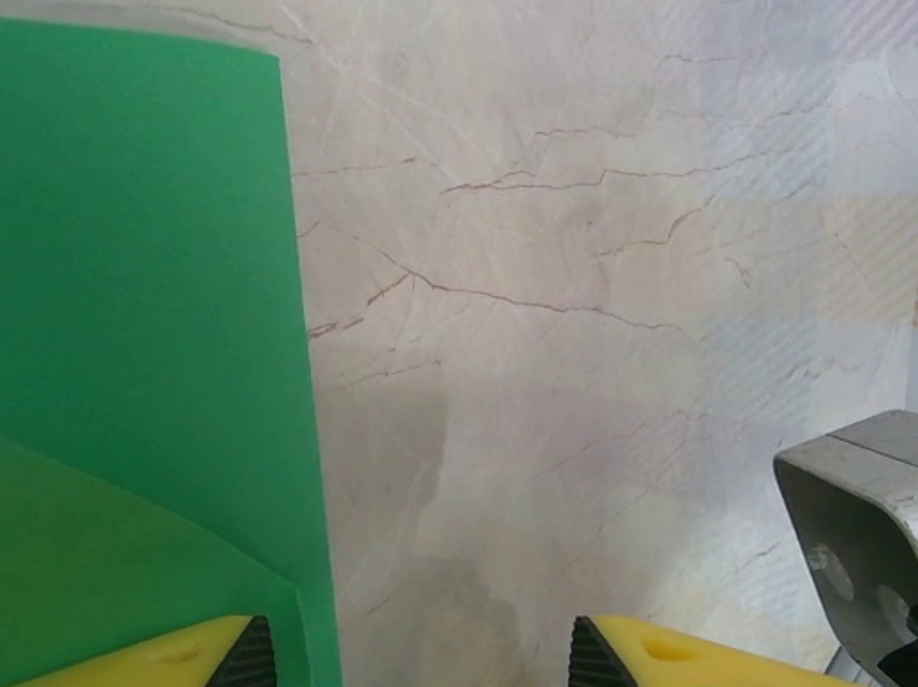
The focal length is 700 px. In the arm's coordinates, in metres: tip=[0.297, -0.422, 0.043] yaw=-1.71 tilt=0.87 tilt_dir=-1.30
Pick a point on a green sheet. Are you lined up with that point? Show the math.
Green sheet: at (77, 257)
Going straight down, the gripper lands at: (314, 601)
Offset right in the image ≈ -0.032 m
Offset up in the image ≈ 0.051 m
Image right, in the arm's axes = (cos(yaw), sin(yaw)) = (cos(-1.71), sin(-1.71)) = (-0.139, -0.990)
Image up, in the arm's axes = (-sin(yaw), cos(yaw)) = (0.990, -0.139)
Move = offset right × image right + offset up × image up = -0.032 × (-0.139, -0.990) + 0.051 × (0.990, -0.139) = (0.055, 0.025) m
New position = tip + move = (0.297, -0.422) + (0.055, 0.025) = (0.352, -0.397) m
Distance to move = √(0.055² + 0.025²) = 0.060 m
Lined up (within 0.02 m)? 0.060 ≥ 0.02, so no
